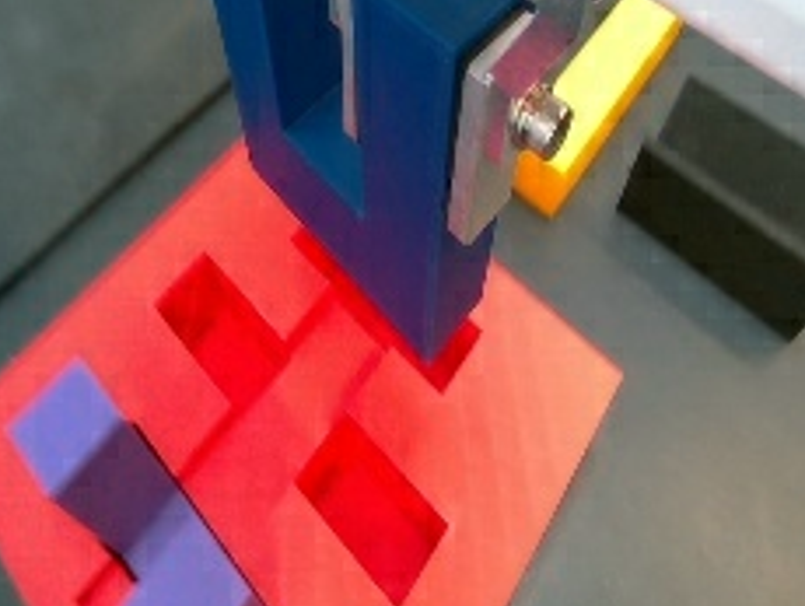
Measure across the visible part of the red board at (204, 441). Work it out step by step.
Physical size ≈ 24.1 cm
Edge pixels: (29, 351), (509, 598)
Size in pixels = sqrt((509 - 29)^2 + (598 - 351)^2) = 540 px
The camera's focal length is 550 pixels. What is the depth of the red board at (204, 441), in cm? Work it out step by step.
Depth = focal length * physical size / size in pixels = 550 * 24.1 / 540 = 24.5 cm
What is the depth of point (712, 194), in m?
0.318
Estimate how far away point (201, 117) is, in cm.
41.4
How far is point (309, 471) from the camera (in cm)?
26.3
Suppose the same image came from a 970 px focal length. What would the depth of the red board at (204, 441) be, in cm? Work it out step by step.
Depth = focal length * physical size / size in pixels = 970 * 24.1 / 540 = 43.3 cm
